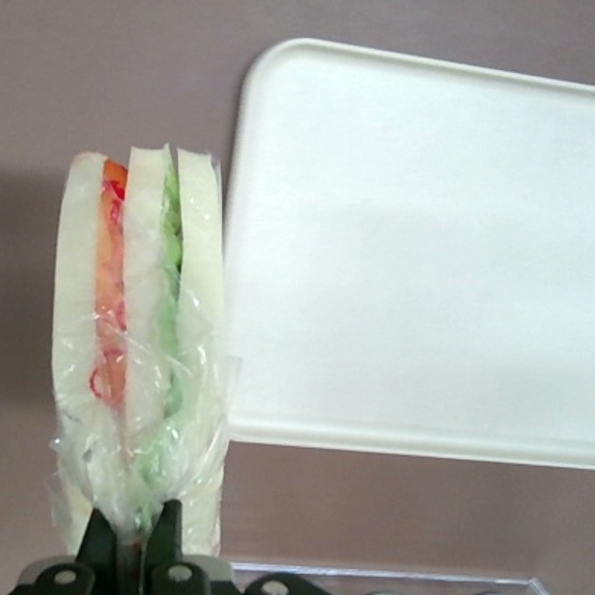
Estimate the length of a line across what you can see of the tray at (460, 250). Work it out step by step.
Physical size ~ 27.5 cm
Edge pixels: (449, 456), (480, 68)
Apparent size = sqrt((480 - 449)**2 + (456 - 68)**2) = 389 px
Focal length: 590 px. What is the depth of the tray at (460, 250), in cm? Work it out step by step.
Distance from the camera = focal length * physical size / apparent size = 590 * 27.5 / 389 = 41.7 cm
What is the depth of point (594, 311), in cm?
42.2
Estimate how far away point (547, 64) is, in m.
0.364
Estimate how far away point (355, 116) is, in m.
0.366
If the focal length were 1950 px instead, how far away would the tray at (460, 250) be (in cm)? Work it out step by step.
Distance from the camera = focal length * physical size / apparent size = 1950 * 27.5 / 389 = 137.9 cm
